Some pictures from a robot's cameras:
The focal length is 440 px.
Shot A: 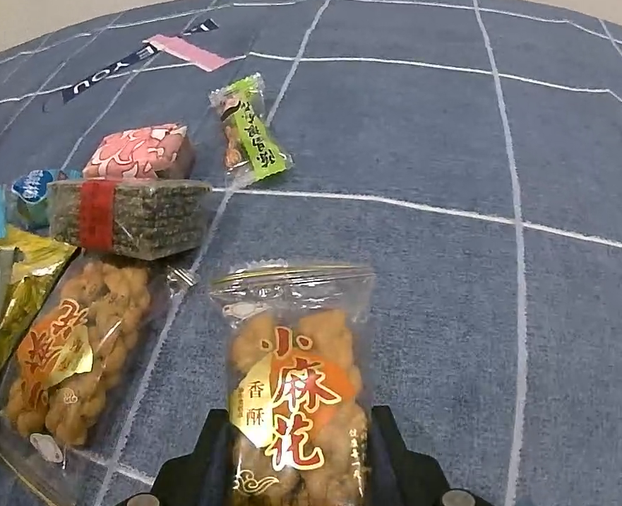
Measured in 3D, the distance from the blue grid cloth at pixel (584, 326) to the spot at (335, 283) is 9.2 cm.
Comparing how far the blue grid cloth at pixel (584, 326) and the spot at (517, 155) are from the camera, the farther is the spot at (517, 155).
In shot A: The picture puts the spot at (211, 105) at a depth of 24.2 cm.
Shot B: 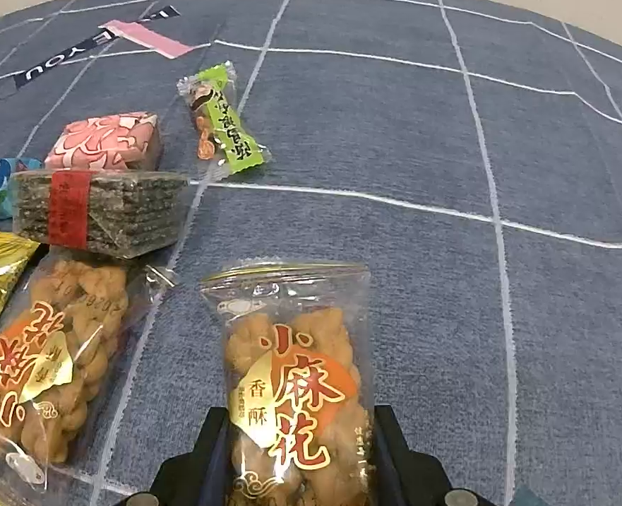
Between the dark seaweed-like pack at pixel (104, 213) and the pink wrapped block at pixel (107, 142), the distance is 5.2 cm.
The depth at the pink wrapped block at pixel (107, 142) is 16.5 cm.
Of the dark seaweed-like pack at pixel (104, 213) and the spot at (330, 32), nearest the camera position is the dark seaweed-like pack at pixel (104, 213).
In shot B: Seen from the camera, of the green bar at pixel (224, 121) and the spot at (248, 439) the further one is the green bar at pixel (224, 121).
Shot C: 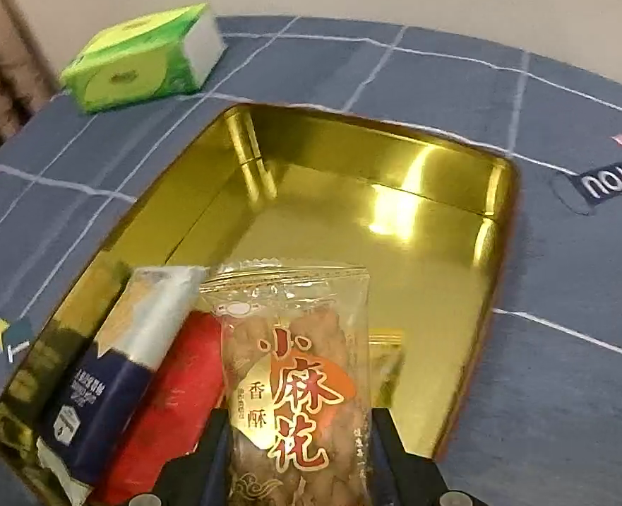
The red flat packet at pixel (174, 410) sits 17.8 cm from the camera.
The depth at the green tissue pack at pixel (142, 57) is 33.7 cm.
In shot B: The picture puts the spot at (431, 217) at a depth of 17.1 cm.
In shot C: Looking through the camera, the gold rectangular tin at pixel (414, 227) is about 24.0 cm away.
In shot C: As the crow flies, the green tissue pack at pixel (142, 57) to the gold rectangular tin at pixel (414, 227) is 27.7 cm.
